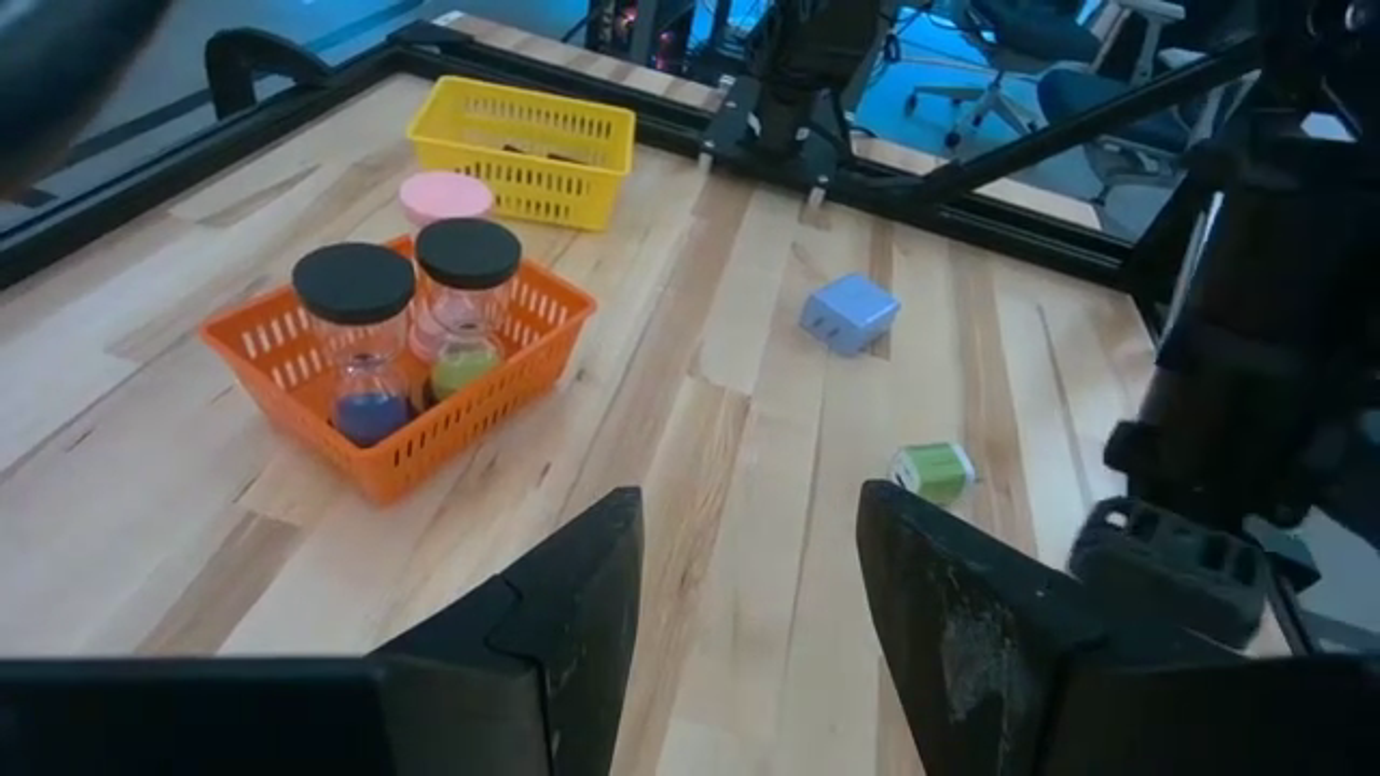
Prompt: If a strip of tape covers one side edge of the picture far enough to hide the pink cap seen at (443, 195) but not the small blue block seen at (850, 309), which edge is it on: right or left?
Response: left

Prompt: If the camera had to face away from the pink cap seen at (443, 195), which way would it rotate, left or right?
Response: right

